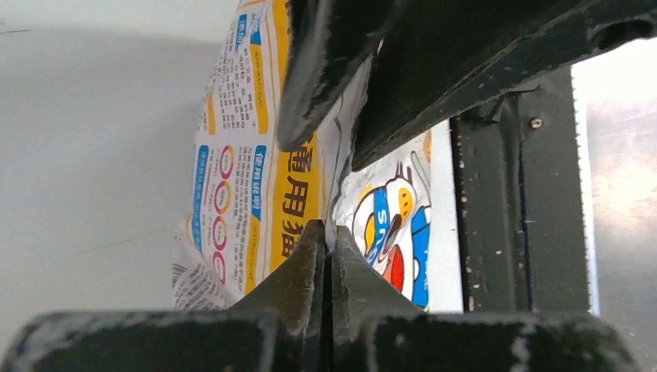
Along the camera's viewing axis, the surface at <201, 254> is 237 millimetres out.
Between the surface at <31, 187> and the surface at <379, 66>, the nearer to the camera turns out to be the surface at <379, 66>.
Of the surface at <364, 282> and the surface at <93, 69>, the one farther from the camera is the surface at <93, 69>.
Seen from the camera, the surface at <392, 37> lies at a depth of 104 millimetres.
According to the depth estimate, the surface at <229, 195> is 208 millimetres from the camera.
